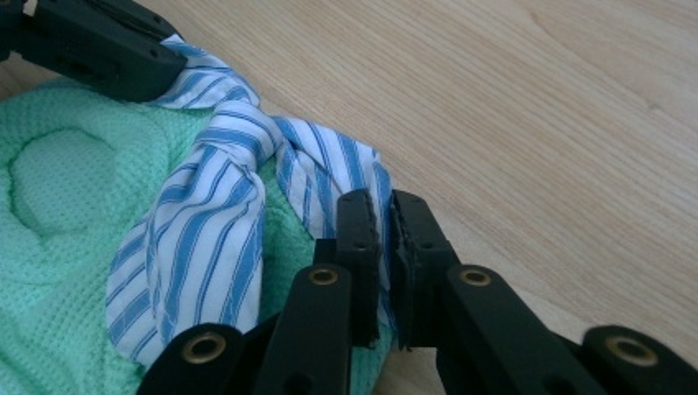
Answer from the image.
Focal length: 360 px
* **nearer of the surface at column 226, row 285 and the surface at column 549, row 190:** The surface at column 226, row 285
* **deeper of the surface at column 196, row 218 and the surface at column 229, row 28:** The surface at column 229, row 28
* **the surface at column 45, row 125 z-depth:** 0.111 m
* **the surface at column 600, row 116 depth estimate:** 0.125 m
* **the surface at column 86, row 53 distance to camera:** 0.105 m
